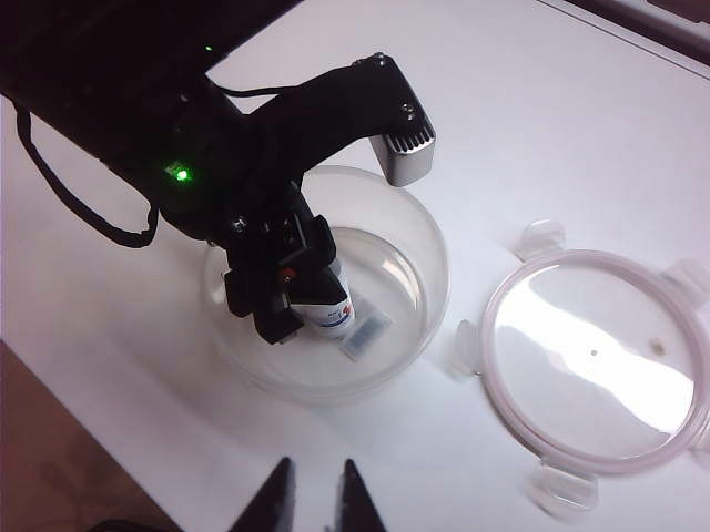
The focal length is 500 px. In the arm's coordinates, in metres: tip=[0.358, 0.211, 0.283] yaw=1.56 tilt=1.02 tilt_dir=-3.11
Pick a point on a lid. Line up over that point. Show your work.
Lid: at (598, 371)
Spot straight below the gripper: (375, 503)
Offset right in the picture ≈ 0.150 m
Offset up in the picture ≈ 0.085 m
Picture right, in the arm's axes = (cos(yaw), sin(yaw)) = (cos(1.56), sin(1.56)) = (0.011, 1.000)
Picture up, in the arm's axes = (-sin(yaw), cos(yaw)) = (-1.000, 0.011)
Move = offset right × picture right + offset up × picture up = 0.150 × (0.011, 1.000) + 0.085 × (-1.000, 0.011) = (-0.083, 0.151) m
Goal = tip + move = (0.358, 0.211) + (-0.083, 0.151) = (0.275, 0.362) m
Length of the move = √((-0.083)² + 0.151²) = 0.172 m
Lined up already (within 0.02 m)? 0.172 ≥ 0.02, so no
